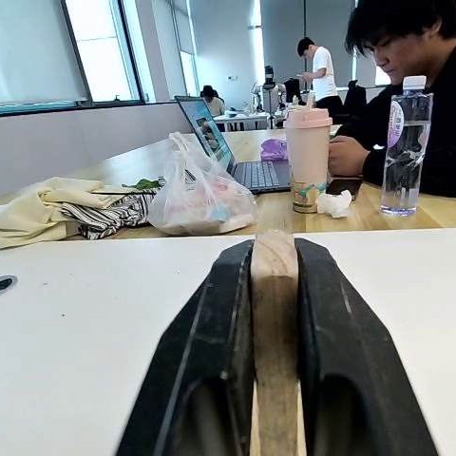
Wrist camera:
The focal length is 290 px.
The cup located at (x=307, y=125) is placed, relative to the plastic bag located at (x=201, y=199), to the right in this shot.
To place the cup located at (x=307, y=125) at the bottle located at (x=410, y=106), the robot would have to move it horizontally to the right in the image.
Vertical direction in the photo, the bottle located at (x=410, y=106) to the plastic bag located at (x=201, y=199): down.
